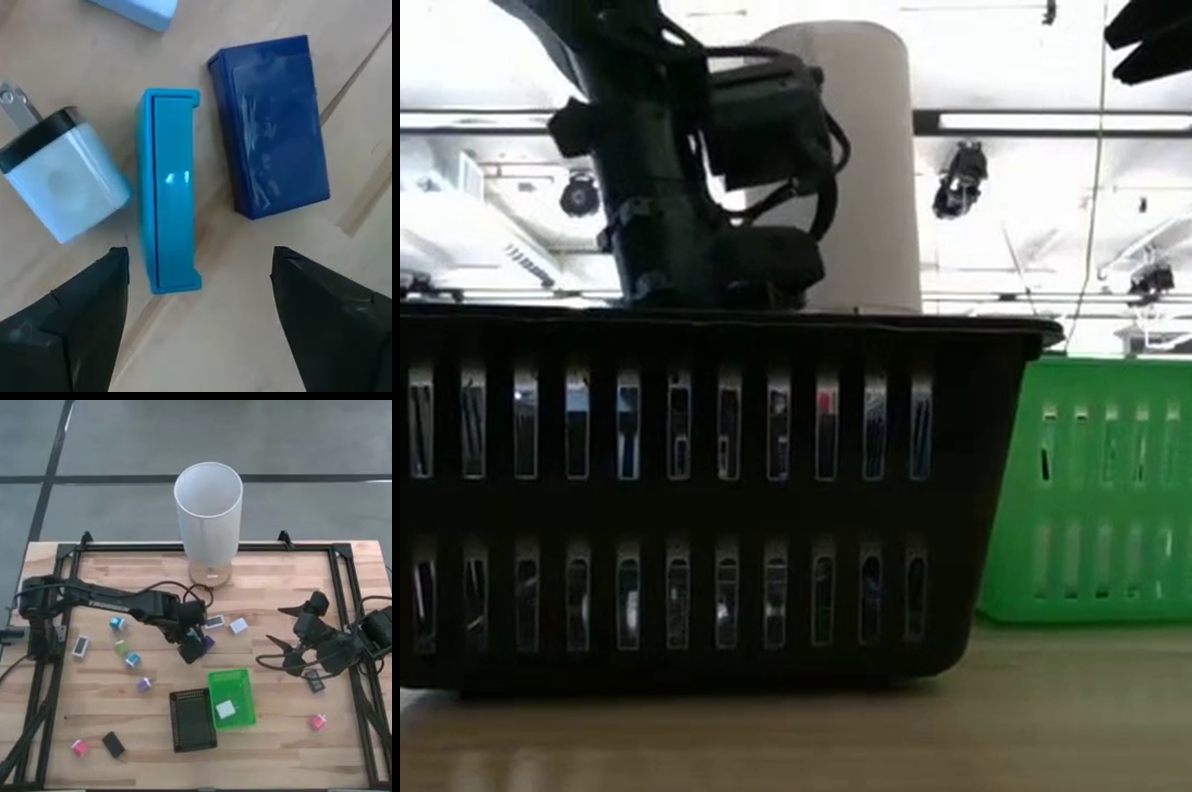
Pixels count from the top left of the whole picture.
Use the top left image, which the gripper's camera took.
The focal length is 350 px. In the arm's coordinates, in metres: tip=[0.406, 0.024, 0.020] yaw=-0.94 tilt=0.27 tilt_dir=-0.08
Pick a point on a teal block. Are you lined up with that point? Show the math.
Teal block: pixel (170, 222)
Going straight down, the gripper lands at: (203, 260)
Offset right in the picture: about -0.011 m
Offset up in the picture: about 0.013 m
Picture right, in the arm's axes = (cos(yaw), sin(yaw)) = (cos(-0.94), sin(-0.94)) = (0.590, -0.808)
Picture up, in the arm's axes = (-sin(yaw), cos(yaw)) = (0.808, 0.590)
Move = offset right * picture right + offset up * picture up = -0.011 * (0.590, -0.808) + 0.013 * (0.808, 0.590) = (0.004, 0.017) m
New position = tip + move = (0.406, 0.024) + (0.004, 0.017) = (0.410, 0.041) m
Length of the move = sqrt(0.004^2 + 0.017^2) = 0.017 m
Lined up (within 0.02 m)? 0.017 < 0.02, so yes
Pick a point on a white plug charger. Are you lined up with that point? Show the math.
White plug charger: pixel (61, 179)
Going straight down, the gripper lands at: (203, 260)
Offset right in the picture: about -0.042 m
Offset up in the picture: about 0.026 m
Picture right, in the arm's axes = (cos(yaw), sin(yaw)) = (cos(-0.94), sin(-0.94)) = (0.590, -0.808)
Picture up, in the arm's axes = (-sin(yaw), cos(yaw)) = (0.808, 0.590)
Move = offset right * picture right + offset up * picture up = -0.042 * (0.590, -0.808) + 0.026 * (0.808, 0.590) = (-0.004, 0.049) m
New position = tip + move = (0.406, 0.024) + (-0.004, 0.049) = (0.402, 0.073) m
Length of the move = sqrt((-0.004)^2 + 0.049^2) = 0.049 m
Lined up (within 0.02 m)? 0.049 >= 0.02, so no
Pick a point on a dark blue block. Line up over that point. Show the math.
Dark blue block: pixel (268, 124)
Going straight down, the gripper lands at: (203, 260)
Offset right in the picture: about 0.026 m
Offset up in the picture: about 0.043 m
Picture right, in the arm's axes = (cos(yaw), sin(yaw)) = (cos(-0.94), sin(-0.94)) = (0.590, -0.808)
Picture up, in the arm's axes = (-sin(yaw), cos(yaw)) = (0.808, 0.590)
Move = offset right * picture right + offset up * picture up = 0.026 * (0.590, -0.808) + 0.043 * (0.808, 0.590) = (0.050, 0.004) m
New position = tip + move = (0.406, 0.024) + (0.050, 0.004) = (0.456, 0.028) m
Length of the move = sqrt(0.050^2 + 0.004^2) = 0.050 m
Lined up before moving (within 0.02 m)? 0.050 >= 0.02, so no
